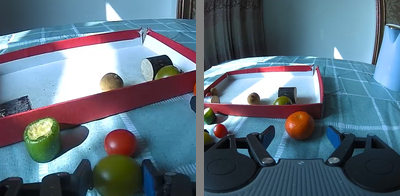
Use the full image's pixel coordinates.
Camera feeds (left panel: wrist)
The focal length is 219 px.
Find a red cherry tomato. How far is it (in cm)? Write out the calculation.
Position in the image: (120, 142)
Edges: (104, 141), (137, 143)
Size in pixels = √((137 − 104)² + (143 − 141)²) = 33 px
Physical size ≈ 2.8 cm
Depth = focal length × physical size / size in pixels = 219 × 2.8 / 33 = 18.6 cm
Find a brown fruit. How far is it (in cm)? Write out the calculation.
Position in the image: (112, 81)
Edges: (100, 83), (121, 79)
Size in pixels = √((121 − 100)² + (83 − 79)²) = 21 px
Physical size ≈ 2.7 cm
Depth = focal length × physical size / size in pixels = 219 × 2.7 / 21 = 28.2 cm
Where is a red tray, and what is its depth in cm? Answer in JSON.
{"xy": [76, 107], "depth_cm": 20.8}
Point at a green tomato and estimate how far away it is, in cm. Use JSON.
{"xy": [118, 177], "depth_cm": 13.2}
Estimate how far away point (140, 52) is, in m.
0.397
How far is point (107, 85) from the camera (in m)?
0.256
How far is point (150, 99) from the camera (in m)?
0.251
